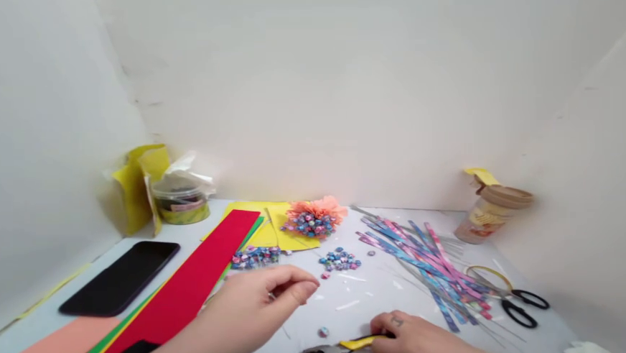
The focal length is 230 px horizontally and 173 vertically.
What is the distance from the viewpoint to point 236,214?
1.686 ft

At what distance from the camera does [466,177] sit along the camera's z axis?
53.9 centimetres

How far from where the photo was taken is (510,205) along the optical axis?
0.419 m

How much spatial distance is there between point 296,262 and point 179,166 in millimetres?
373

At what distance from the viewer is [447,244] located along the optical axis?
474 millimetres

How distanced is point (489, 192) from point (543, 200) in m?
0.168

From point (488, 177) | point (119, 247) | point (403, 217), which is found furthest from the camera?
point (403, 217)

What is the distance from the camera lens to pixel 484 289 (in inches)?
13.12

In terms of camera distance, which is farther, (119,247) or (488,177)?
(488,177)

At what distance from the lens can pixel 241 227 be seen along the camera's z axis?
0.470 m

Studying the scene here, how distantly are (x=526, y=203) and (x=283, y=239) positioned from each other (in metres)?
0.493

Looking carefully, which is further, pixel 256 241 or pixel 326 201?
pixel 326 201

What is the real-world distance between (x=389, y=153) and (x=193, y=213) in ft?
2.766

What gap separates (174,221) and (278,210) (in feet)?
0.728

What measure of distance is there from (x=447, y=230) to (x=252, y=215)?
48.6 centimetres

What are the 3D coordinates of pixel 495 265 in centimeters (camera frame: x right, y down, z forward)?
(38.1, 24.5, 41.2)

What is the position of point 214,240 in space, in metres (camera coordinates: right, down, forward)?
(-0.186, 0.164, 0.419)

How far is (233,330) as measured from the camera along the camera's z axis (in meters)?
0.144

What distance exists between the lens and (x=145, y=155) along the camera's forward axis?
452mm

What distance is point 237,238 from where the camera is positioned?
43.3 cm

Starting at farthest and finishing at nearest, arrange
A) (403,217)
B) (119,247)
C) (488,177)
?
(403,217), (488,177), (119,247)

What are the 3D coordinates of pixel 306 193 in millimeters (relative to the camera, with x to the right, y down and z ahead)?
(-19, 76, 688)

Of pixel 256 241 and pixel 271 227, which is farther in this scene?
pixel 271 227
